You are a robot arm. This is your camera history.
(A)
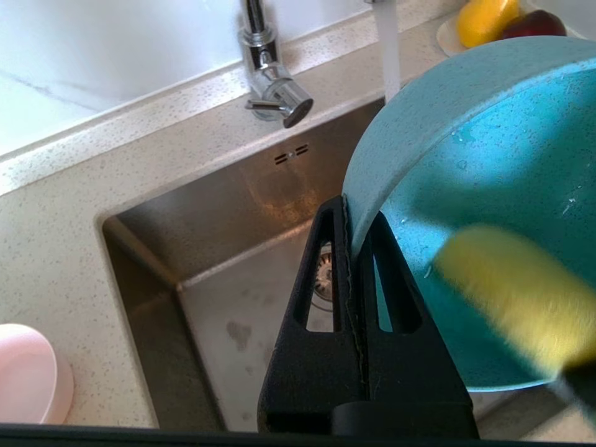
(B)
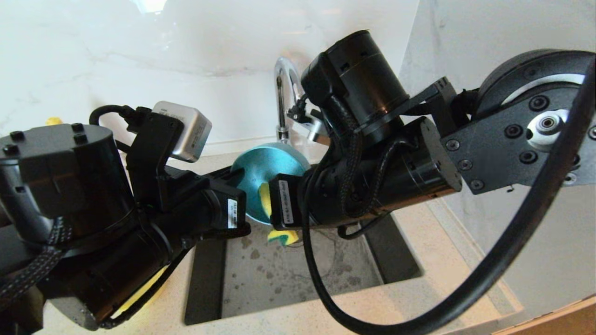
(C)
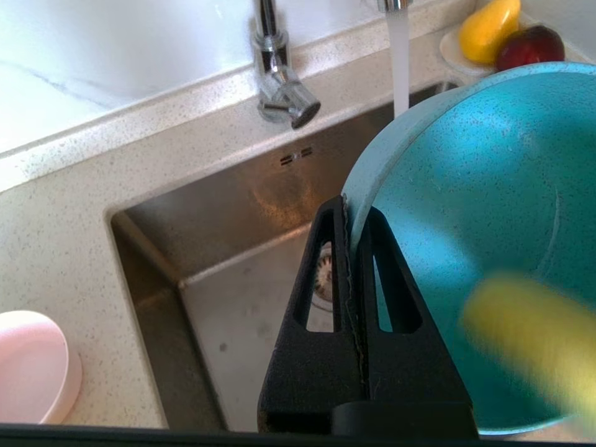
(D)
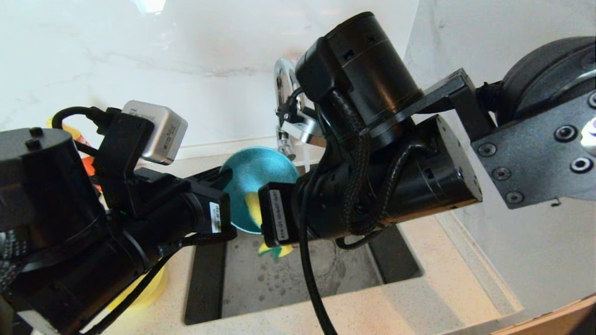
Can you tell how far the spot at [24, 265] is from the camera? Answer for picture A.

43.5 cm

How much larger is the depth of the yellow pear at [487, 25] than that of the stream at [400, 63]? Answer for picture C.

18.1 cm

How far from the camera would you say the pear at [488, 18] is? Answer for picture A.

46.6 cm

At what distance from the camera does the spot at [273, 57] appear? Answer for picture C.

44.3 cm

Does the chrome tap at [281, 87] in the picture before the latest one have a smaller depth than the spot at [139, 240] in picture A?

yes

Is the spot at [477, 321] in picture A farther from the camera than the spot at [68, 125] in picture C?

no

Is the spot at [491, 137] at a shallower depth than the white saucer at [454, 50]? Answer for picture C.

yes

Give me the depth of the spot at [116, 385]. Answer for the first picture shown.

36.5 cm

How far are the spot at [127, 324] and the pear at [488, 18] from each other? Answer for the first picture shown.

52.2 cm

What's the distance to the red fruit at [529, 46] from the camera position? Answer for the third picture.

44.8 cm

